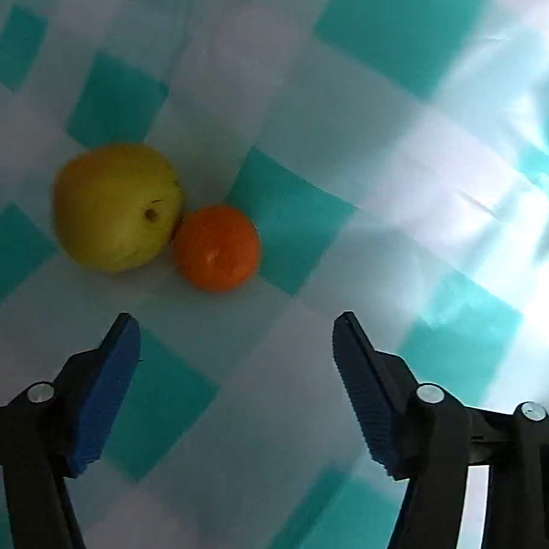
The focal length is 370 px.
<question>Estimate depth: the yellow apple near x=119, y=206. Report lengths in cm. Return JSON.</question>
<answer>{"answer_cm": 14.9}</answer>
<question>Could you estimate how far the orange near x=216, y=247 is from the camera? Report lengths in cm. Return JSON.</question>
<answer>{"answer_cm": 16.0}</answer>
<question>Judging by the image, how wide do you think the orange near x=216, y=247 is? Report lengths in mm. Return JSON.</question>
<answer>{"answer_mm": 40}</answer>
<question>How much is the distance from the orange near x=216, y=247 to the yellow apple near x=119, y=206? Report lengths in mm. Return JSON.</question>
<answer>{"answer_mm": 45}</answer>
